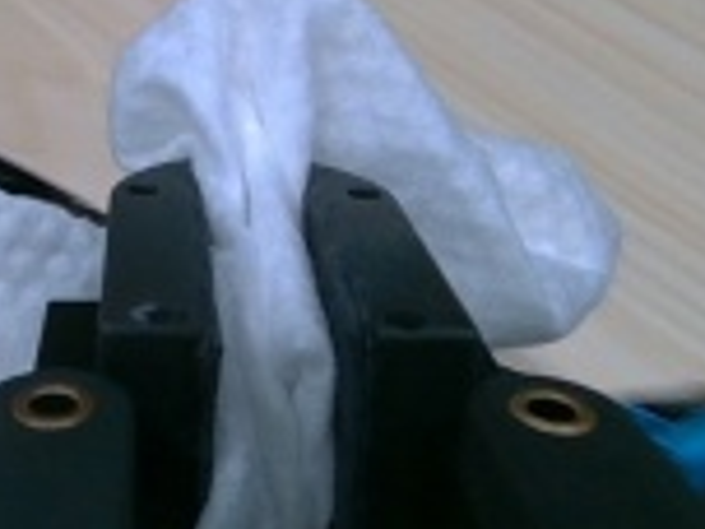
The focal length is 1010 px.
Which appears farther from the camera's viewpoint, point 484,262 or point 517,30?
point 517,30

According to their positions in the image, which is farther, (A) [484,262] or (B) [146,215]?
(A) [484,262]

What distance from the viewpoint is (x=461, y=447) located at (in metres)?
0.073

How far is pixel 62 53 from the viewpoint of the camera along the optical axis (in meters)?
0.227

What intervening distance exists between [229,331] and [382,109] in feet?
0.114

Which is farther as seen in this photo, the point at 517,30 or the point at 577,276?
the point at 517,30

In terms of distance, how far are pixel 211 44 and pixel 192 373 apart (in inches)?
1.76

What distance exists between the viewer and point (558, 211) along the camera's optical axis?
0.376ft

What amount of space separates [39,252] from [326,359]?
34 mm

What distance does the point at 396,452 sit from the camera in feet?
0.253

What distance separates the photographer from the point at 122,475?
0.200ft

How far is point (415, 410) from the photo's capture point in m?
0.076

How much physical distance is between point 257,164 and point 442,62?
5.86 inches

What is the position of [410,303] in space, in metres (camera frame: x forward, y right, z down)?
(0.079, 0.004, 0.003)

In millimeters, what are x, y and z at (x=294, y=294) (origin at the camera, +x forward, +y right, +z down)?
(89, -5, 3)

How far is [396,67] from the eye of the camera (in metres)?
0.113

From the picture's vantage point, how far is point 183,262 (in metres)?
0.081

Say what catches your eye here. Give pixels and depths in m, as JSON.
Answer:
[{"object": "white wipe", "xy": [447, 206], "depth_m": 0.110}]
